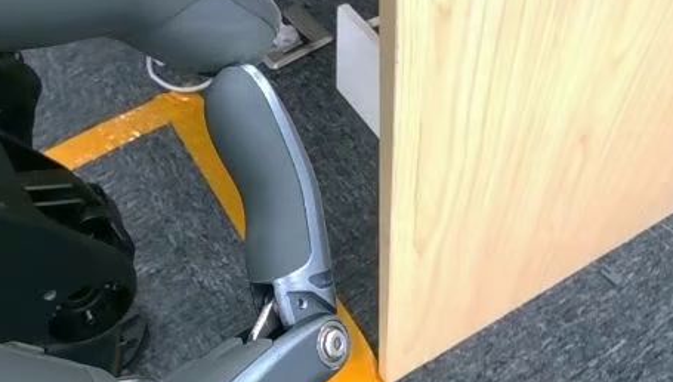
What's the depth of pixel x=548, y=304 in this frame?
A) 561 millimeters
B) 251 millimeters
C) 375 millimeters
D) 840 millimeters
D) 840 millimeters
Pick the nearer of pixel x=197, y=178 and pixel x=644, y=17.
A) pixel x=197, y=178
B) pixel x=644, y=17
B) pixel x=644, y=17
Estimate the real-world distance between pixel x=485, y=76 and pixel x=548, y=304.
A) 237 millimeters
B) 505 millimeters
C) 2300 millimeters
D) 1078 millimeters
B) 505 millimeters
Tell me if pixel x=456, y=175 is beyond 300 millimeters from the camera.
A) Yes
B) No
A) Yes
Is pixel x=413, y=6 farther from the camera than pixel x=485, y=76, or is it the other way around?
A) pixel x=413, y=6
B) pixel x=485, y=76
B) pixel x=485, y=76
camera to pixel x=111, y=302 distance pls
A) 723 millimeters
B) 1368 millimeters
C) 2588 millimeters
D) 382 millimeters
D) 382 millimeters
